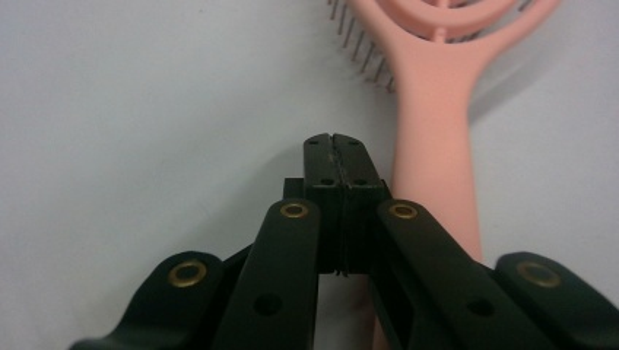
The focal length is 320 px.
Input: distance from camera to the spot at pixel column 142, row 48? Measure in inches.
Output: Maybe 4.9 in.
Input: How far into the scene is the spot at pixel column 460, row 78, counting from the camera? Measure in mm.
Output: It's 90 mm away.
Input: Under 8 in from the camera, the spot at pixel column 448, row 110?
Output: Yep
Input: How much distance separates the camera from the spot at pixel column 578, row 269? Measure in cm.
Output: Depth: 10.3 cm.
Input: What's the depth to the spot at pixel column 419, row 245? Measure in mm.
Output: Roughly 66 mm from the viewpoint.
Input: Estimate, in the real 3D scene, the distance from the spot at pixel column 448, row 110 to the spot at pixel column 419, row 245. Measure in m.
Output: Best guess: 0.043 m.
